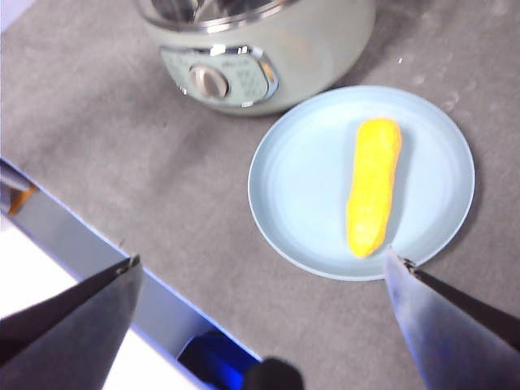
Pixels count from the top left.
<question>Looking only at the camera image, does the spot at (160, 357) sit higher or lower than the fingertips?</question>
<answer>lower</answer>
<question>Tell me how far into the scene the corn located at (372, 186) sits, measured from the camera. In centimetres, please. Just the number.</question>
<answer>31.0</answer>
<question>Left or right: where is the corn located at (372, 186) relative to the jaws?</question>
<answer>right</answer>
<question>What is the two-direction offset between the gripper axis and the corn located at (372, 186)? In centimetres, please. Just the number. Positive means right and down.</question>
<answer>9.0, 3.4</answer>
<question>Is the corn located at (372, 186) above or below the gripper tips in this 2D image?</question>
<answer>above</answer>
